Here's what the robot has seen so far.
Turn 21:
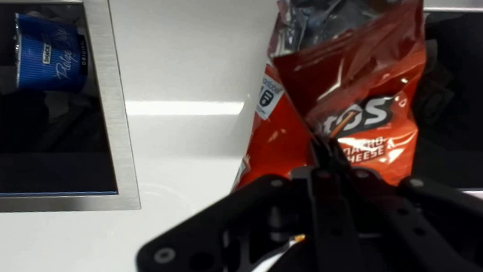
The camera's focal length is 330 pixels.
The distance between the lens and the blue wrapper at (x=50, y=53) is 0.458 metres.
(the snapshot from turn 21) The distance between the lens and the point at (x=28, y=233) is 0.315 metres.
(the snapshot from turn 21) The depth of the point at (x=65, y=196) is 0.292 metres.
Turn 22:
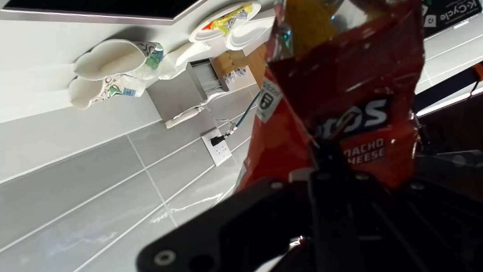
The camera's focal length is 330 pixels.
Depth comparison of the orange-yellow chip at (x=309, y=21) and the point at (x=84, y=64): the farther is the point at (x=84, y=64).
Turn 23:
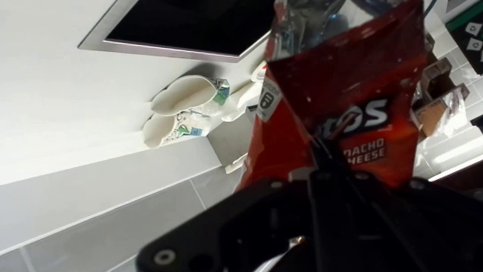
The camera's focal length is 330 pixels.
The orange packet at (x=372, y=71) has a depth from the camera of 0.138 metres.
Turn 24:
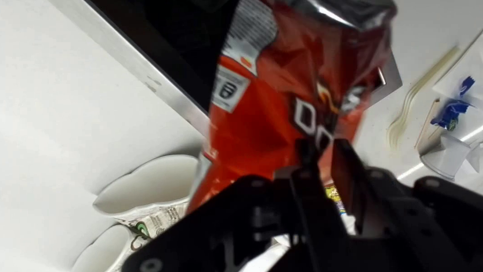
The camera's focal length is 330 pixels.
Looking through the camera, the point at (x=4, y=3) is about 0.206 metres away.
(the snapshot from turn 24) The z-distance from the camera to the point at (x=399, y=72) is 0.323 metres.
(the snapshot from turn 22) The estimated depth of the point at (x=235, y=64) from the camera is 0.972 metres.
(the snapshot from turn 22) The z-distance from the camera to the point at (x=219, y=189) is 1.151 metres.
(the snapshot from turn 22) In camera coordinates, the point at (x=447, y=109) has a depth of 1.444 metres.
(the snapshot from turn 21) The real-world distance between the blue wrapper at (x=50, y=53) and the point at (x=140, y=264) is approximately 0.463 metres.
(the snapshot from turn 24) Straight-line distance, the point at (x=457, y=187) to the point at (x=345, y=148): 0.050 metres.
